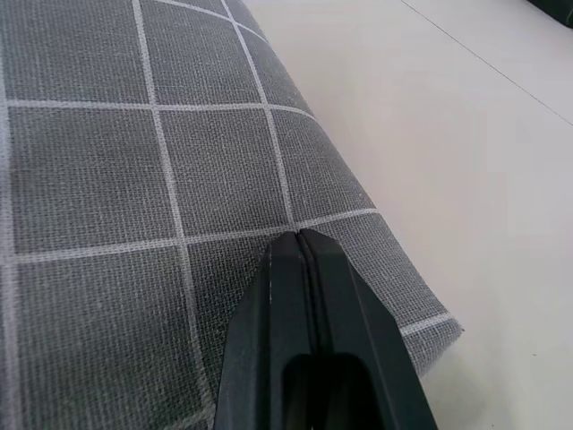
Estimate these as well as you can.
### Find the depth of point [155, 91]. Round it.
11cm

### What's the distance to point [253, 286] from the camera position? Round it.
7cm

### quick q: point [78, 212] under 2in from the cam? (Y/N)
N

